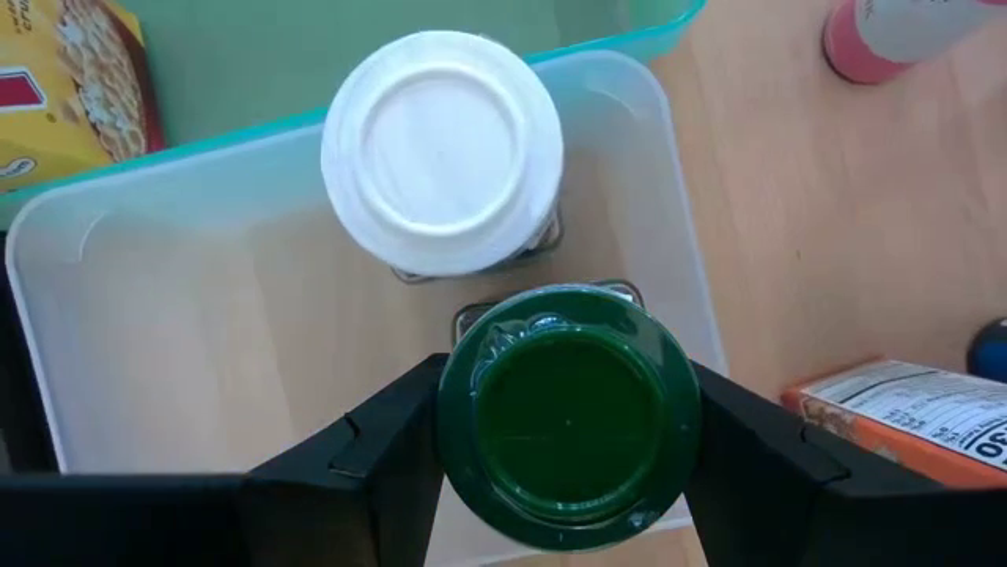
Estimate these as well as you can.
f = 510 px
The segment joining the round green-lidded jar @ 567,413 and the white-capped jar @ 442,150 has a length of 50mm.
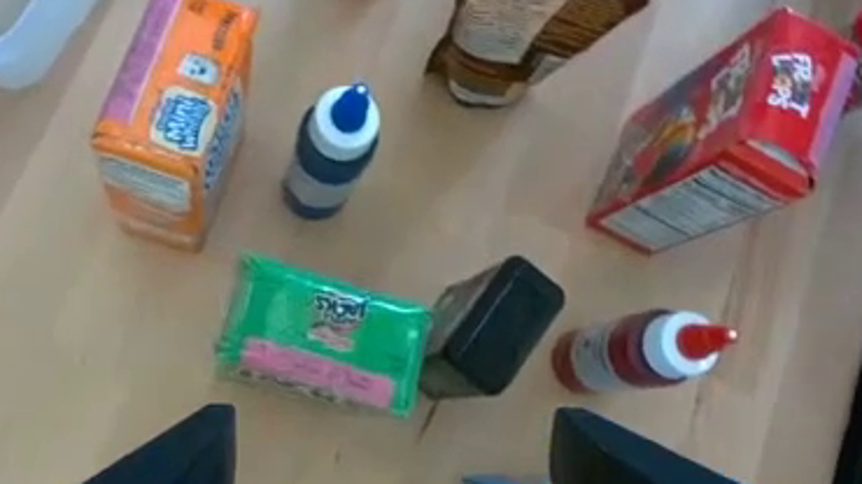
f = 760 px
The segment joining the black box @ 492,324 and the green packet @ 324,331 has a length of 90mm.
